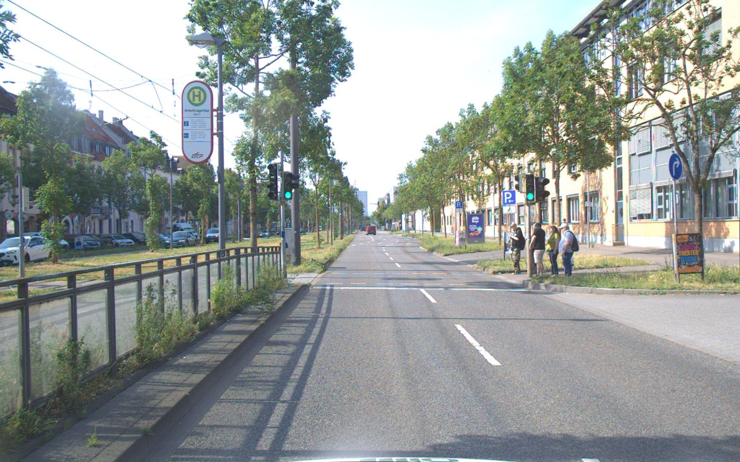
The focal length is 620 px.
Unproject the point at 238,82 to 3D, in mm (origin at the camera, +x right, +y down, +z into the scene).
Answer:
(-3895, -3921, 17617)

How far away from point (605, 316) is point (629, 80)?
7381 mm

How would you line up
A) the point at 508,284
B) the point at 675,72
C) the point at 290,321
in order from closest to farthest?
1. the point at 290,321
2. the point at 675,72
3. the point at 508,284

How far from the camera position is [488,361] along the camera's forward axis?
7.39m

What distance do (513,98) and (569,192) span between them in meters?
18.9

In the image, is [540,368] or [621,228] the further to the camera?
[621,228]

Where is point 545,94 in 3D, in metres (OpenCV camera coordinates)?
(7.39, -5.50, 27.08)

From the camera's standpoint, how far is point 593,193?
136 feet

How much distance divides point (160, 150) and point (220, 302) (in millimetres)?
34523

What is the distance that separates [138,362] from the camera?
5991 millimetres

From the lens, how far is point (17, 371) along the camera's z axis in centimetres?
417

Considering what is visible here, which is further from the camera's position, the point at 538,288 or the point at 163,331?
the point at 538,288

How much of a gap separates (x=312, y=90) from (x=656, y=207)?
75.5 feet

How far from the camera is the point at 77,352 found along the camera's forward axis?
465 cm

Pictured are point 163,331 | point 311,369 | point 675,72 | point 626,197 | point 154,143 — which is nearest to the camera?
point 163,331

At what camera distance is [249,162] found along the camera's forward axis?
16452 millimetres

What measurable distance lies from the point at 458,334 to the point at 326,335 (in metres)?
1.96

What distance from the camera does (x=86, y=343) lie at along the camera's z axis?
478 centimetres

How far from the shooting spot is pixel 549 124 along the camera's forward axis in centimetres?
2739

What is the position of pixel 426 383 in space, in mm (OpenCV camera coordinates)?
(508, 1509, 6288)

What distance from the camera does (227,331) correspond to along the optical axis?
8560 mm

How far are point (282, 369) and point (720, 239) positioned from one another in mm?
25710

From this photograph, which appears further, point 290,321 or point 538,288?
point 538,288
